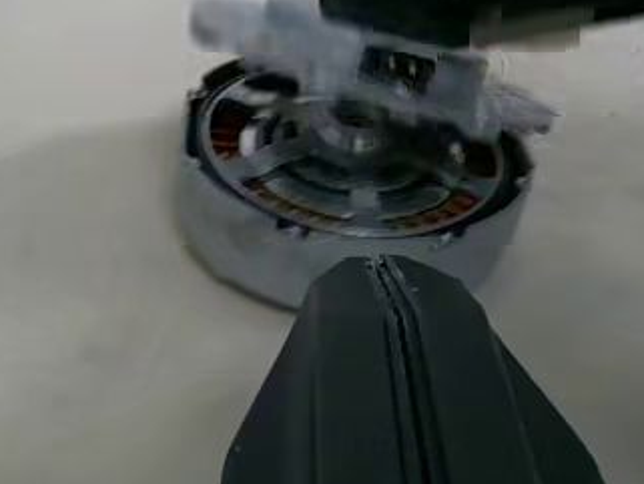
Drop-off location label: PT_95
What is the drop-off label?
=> PT_95
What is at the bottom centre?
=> It is the gripper's pair of closed, tapered jaws.
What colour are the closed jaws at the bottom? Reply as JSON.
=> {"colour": "black"}
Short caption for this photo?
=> Gripper near a round metal motor part
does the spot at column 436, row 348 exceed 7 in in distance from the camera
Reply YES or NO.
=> NO
